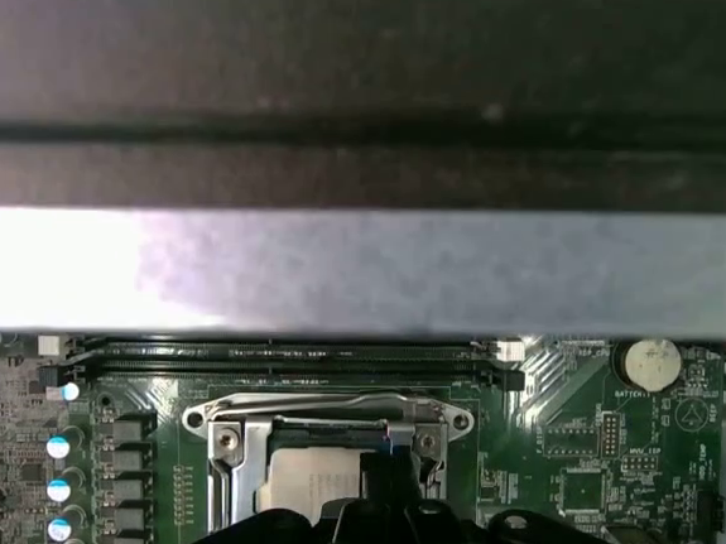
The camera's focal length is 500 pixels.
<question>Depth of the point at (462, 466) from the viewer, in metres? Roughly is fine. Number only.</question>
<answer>0.18</answer>
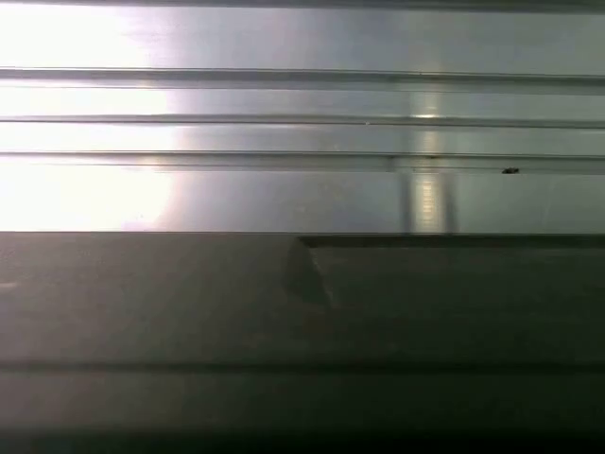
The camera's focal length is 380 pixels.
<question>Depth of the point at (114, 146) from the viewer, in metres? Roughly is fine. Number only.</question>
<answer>0.19</answer>
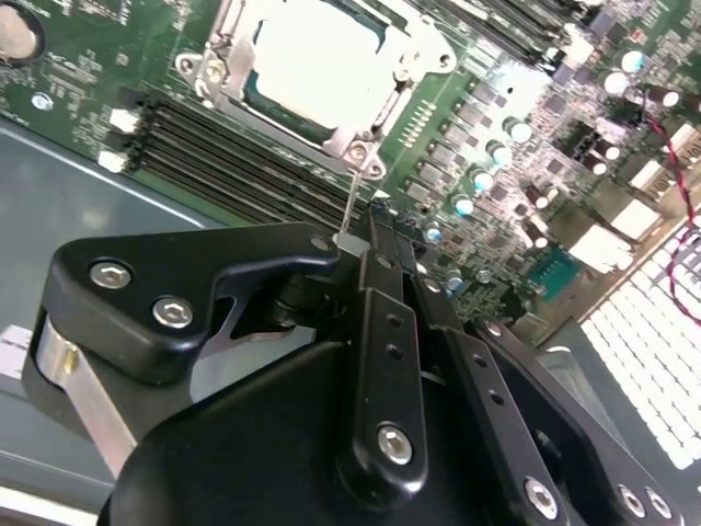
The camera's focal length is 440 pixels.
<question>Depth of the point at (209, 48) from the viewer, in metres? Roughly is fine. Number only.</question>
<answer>0.18</answer>
